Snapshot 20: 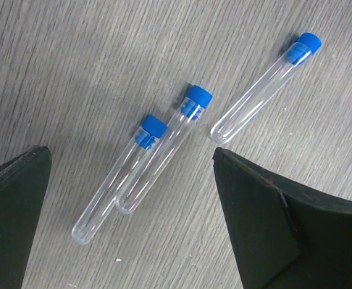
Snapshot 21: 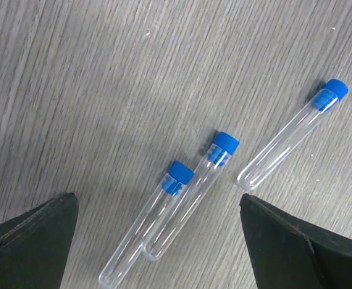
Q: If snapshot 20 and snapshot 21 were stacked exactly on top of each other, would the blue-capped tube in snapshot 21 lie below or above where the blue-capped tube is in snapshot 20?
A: below
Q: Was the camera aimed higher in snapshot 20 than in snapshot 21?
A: no
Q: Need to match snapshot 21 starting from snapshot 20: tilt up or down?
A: up
